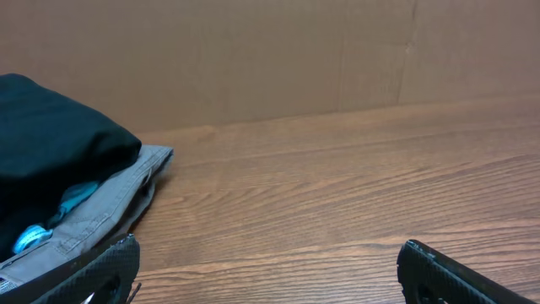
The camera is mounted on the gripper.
The black garment at (51, 160) appears at a camera distance of 0.249 m.
The left/right gap between the gripper fingers and the black garment at (51, 160) measures 0.201 m to the left.
